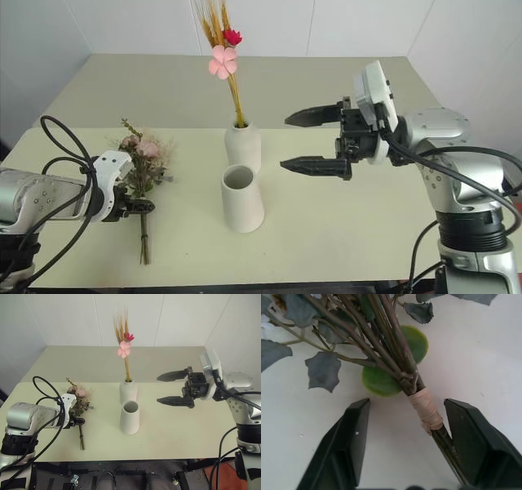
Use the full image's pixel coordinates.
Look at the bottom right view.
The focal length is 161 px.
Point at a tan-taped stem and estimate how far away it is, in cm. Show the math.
Position in the image: (424, 408)
Edges: (418, 416), (436, 407)
Apparent span = √((436 - 418)² + (416 - 407)²) = 20 px
True span ≈ 1.2 cm
Distance = focal length × true span / apparent span = 161 × 1.2 / 20 = 9.7 cm
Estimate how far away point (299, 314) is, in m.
0.08
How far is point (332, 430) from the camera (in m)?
0.07
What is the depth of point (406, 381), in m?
0.09
